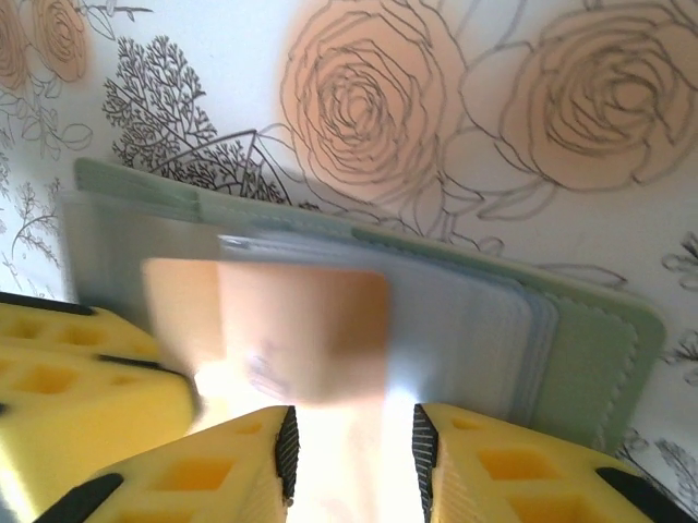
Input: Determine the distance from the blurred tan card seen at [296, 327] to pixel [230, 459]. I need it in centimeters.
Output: 3.3 centimeters or so.
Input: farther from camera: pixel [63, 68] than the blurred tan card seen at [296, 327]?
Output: Yep.
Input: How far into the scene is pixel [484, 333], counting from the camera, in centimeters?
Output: 7.9 centimeters.
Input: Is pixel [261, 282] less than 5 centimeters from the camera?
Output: Nope.
